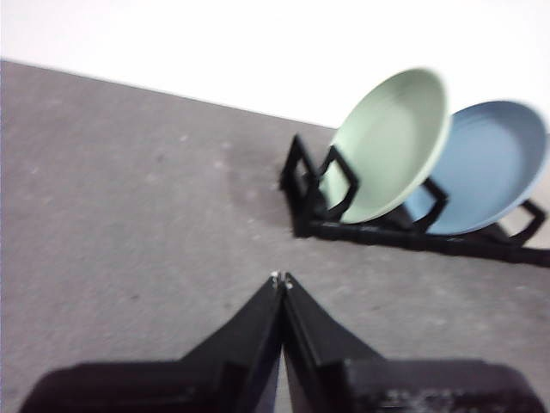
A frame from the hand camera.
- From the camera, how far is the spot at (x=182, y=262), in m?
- about 0.356 metres
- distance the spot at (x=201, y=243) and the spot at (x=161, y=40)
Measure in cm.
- about 46.4 centimetres
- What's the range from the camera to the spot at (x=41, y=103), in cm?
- about 55.3 centimetres
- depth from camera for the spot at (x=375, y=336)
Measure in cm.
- about 34.3 centimetres
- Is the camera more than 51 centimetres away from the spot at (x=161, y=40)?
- yes
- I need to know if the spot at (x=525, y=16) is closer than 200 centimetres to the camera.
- yes
